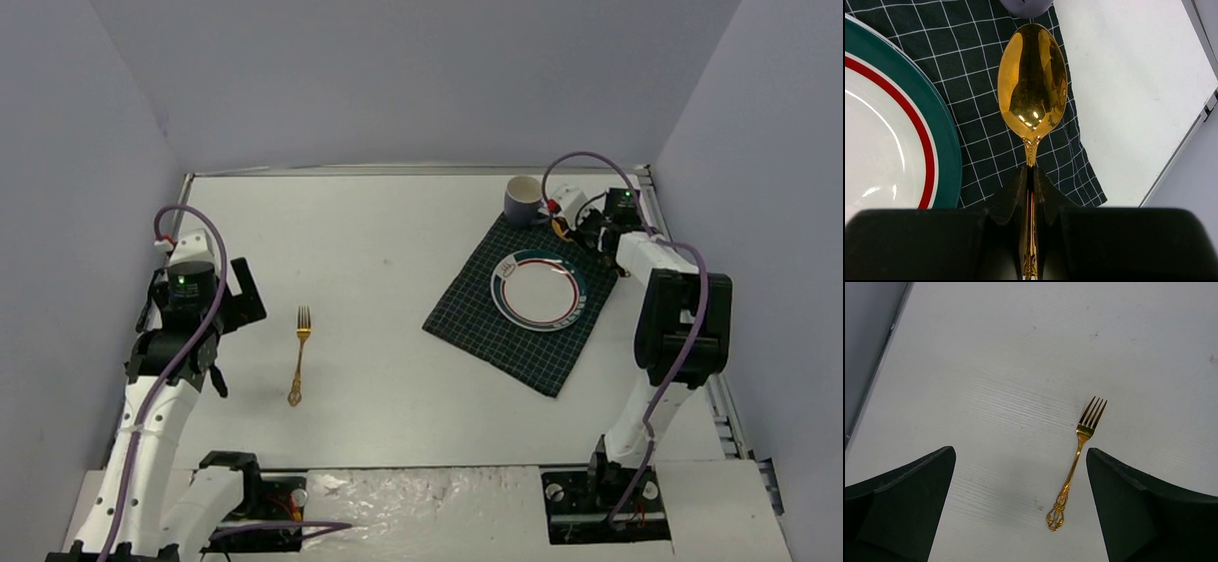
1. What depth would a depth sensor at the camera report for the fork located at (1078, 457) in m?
0.336 metres
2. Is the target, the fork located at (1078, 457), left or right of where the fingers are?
right
